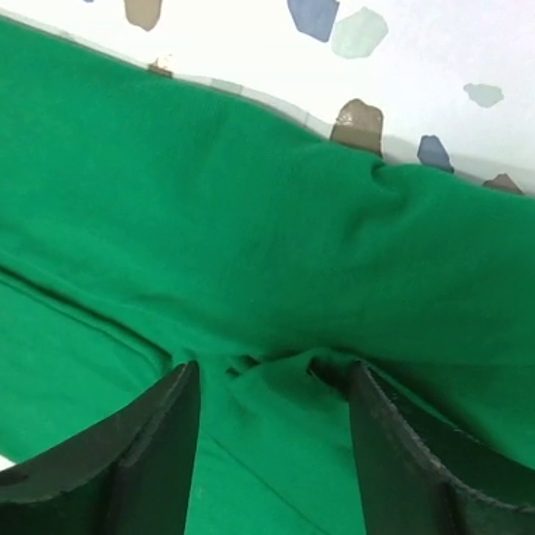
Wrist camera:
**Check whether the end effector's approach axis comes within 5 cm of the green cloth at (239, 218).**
Yes

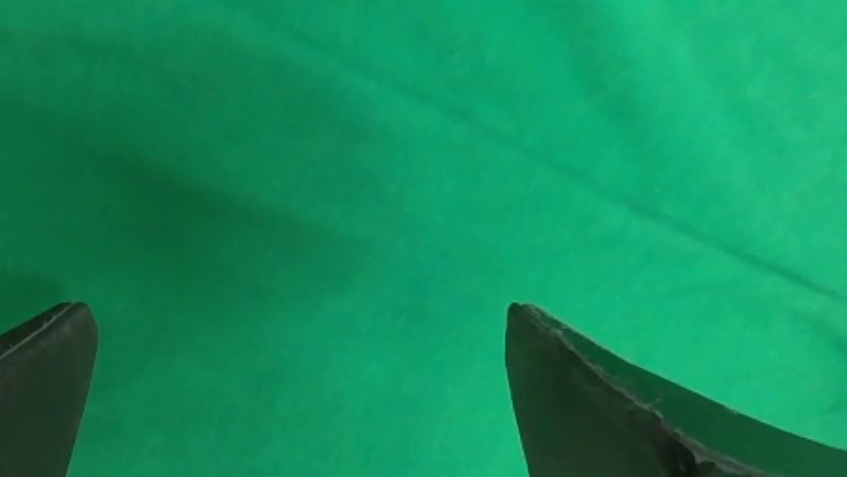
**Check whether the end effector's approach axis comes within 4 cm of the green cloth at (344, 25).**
Yes

